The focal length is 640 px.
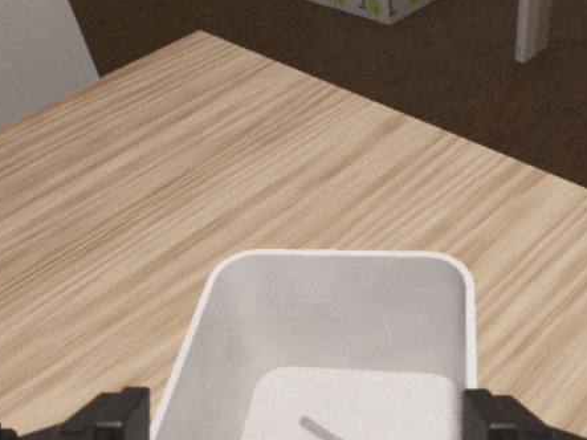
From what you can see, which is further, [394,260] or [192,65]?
[192,65]

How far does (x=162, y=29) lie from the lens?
2654 millimetres

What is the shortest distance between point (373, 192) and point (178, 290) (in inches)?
4.76

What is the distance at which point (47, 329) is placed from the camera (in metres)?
0.327

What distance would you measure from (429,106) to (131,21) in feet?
4.863

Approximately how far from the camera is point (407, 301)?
0.784 feet

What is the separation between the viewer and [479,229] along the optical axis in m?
0.329

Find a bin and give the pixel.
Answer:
[323, 354]

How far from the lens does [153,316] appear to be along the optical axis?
32.2 centimetres

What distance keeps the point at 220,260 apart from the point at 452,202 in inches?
5.09

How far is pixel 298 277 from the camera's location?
9.50 inches

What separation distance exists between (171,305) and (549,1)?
197.0cm

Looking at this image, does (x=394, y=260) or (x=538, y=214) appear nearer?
(x=394, y=260)

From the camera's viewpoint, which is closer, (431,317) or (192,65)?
(431,317)

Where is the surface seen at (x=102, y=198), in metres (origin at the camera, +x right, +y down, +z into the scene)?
(-0.118, -0.014, 0.405)

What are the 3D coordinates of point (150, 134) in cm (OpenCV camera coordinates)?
(-10.0, -6.0, 45.3)

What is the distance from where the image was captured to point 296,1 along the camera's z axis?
2.656 m

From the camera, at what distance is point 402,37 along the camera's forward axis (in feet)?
7.446
